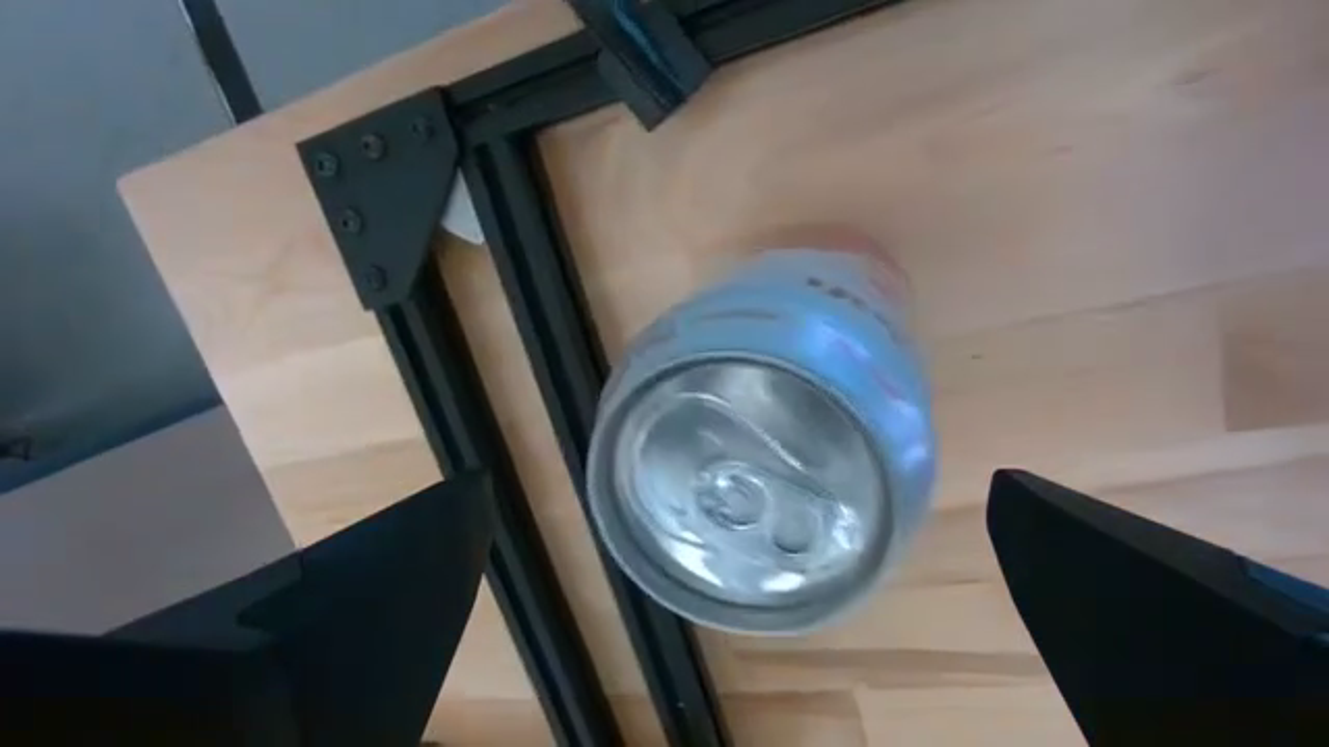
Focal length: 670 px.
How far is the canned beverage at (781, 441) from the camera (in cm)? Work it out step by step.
True size ~ 6.0 cm
Edge pixels: (592, 441), (933, 441)
Size in the image = 933 - 592 = 341 px
Distance = focal length * true size / size in the image = 670 * 6.0 / 341 = 11.8 cm
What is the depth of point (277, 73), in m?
1.072
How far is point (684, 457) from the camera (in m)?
0.117
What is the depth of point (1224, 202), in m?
0.182
